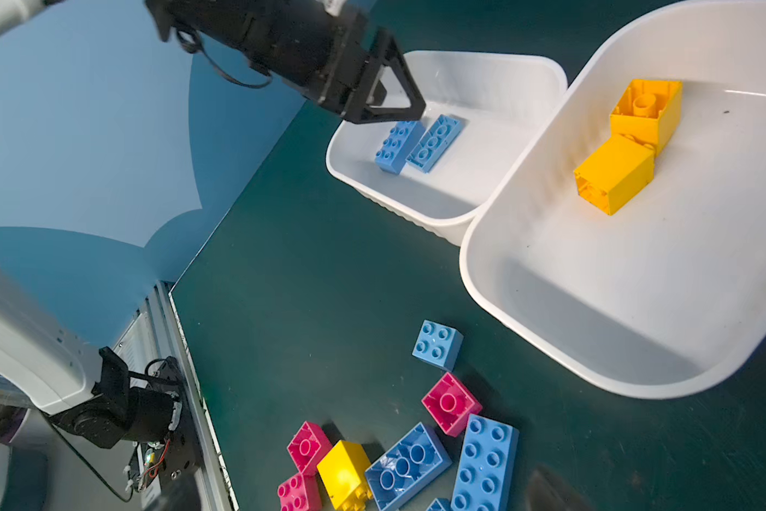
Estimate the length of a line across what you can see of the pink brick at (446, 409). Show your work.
True size ~ 3.4 cm
Endpoints: (436, 421), (466, 389)
Size in pixels = sqrt((466 - 436)**2 + (421 - 389)**2) = 44 px
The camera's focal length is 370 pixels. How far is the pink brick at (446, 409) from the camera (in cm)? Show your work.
Distance from the camera = focal length * true size / size in pixels = 370 * 3.4 / 44 = 28.6 cm
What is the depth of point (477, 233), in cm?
27.9
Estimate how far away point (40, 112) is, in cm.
53.4
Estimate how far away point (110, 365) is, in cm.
43.6
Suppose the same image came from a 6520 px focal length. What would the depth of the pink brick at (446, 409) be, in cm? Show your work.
Distance from the camera = focal length * true size / size in pixels = 6520 * 3.4 / 44 = 503.8 cm
